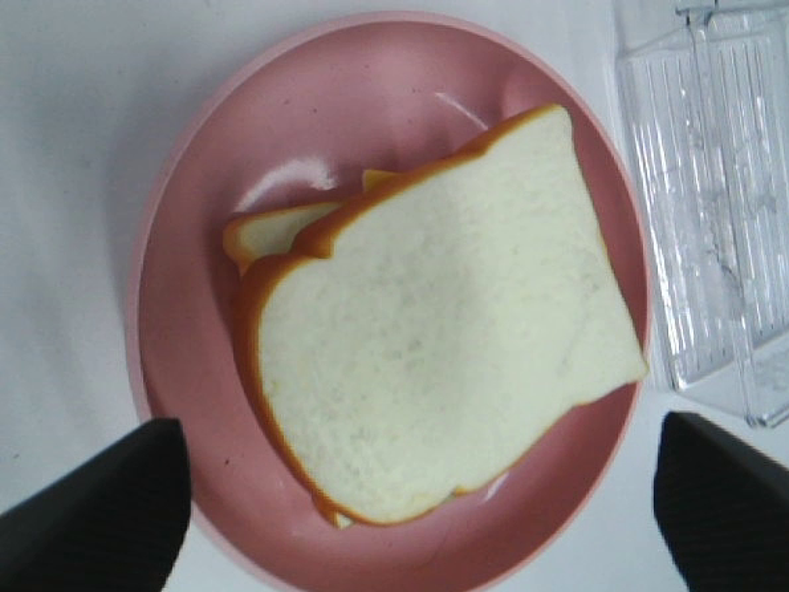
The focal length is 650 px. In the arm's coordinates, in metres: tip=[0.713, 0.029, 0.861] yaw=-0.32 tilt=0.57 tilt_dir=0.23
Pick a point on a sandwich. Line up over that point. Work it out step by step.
Sandwich: at (438, 348)
Going straight down, the gripper lands at: (296, 385)
Error right in the image ≈ 0.045 m
Error up in the image ≈ 0.008 m
Image right, in the arm's axes = (cos(yaw), sin(yaw)) = (cos(-0.32), sin(-0.32)) = (0.949, -0.315)
Image up, in the arm's axes = (-sin(yaw), cos(yaw)) = (0.315, 0.949)
Move = error right × image right + error up × image up = 0.045 × (0.949, -0.315) + 0.008 × (0.315, 0.949) = (0.045, -0.007) m
Target = tip + move = (0.713, 0.029) + (0.045, -0.007) = (0.758, 0.022) m
Distance to move = √(0.045² + (-0.007)²) = 0.046 m
Lined up already (within 0.02 m)? 0.046 ≥ 0.02, so no
